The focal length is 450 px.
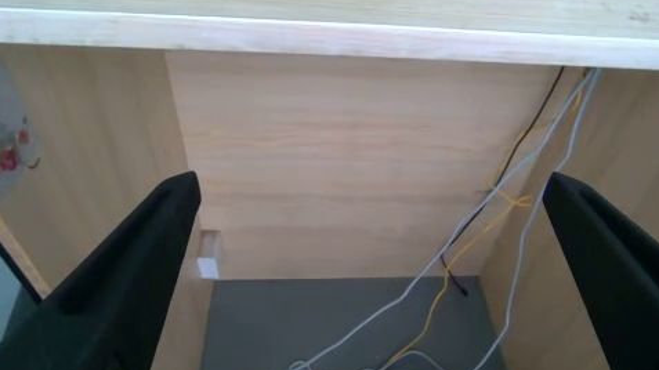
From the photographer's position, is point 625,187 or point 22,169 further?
point 625,187

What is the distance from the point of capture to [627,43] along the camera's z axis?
265 mm

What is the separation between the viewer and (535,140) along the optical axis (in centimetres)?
88.2

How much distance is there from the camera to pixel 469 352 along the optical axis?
1.064 meters

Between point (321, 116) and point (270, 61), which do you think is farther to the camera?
point (321, 116)

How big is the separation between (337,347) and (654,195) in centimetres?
70.8

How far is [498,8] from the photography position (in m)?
0.268

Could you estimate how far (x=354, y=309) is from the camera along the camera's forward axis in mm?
1110

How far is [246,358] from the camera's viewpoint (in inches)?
40.19

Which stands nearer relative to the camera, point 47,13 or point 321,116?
point 47,13

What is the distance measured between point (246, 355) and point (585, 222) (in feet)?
3.355

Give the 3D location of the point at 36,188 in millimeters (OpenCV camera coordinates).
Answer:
(-282, 4, 445)

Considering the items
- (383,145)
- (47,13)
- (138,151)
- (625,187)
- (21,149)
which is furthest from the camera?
(383,145)

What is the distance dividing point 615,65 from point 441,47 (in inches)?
4.48

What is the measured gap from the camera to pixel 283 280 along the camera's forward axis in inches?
45.20

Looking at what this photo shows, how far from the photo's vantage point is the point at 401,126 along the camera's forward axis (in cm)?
84.8

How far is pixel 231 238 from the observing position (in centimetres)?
103.1

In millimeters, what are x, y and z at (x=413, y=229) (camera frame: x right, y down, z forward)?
(197, 109, 1063)

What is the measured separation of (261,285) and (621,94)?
0.857 meters

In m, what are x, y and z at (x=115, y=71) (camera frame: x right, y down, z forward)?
(-0.247, -0.130, 0.536)

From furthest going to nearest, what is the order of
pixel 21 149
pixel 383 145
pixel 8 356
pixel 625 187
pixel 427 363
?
pixel 427 363 → pixel 383 145 → pixel 625 187 → pixel 21 149 → pixel 8 356

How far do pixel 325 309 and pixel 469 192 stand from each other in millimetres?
444

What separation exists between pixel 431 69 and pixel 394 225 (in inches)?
15.87
